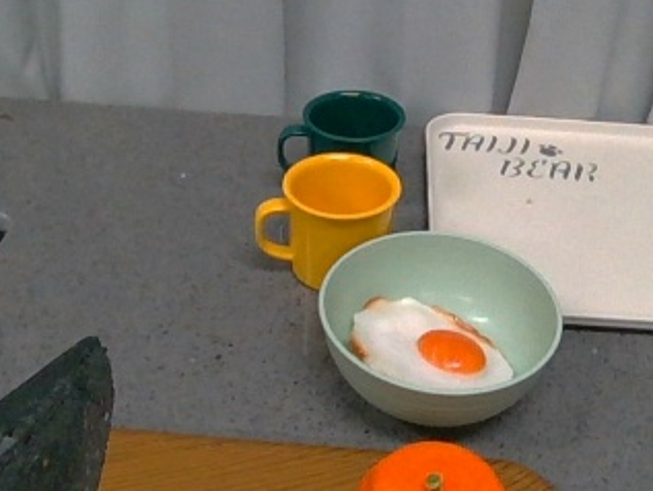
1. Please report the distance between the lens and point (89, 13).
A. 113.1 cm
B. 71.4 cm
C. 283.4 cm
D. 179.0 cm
B
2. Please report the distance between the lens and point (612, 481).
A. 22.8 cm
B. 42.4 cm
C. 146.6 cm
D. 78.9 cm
B
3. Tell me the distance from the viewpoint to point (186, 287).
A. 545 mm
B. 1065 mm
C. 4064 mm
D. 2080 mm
A
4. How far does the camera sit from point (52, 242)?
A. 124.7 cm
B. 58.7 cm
B
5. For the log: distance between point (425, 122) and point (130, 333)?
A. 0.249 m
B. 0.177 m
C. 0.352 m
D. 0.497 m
C
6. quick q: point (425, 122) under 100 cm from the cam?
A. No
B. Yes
B
